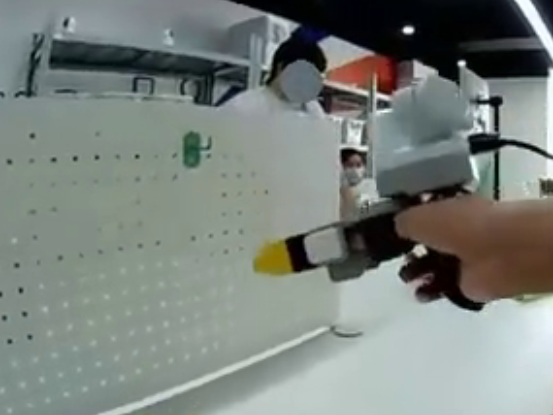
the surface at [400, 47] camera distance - 5.0 meters
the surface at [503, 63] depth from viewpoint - 4.9 meters
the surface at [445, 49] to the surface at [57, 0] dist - 4.9 meters
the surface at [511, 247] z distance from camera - 0.2 meters
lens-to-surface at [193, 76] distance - 3.2 meters
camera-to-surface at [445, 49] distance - 5.2 meters
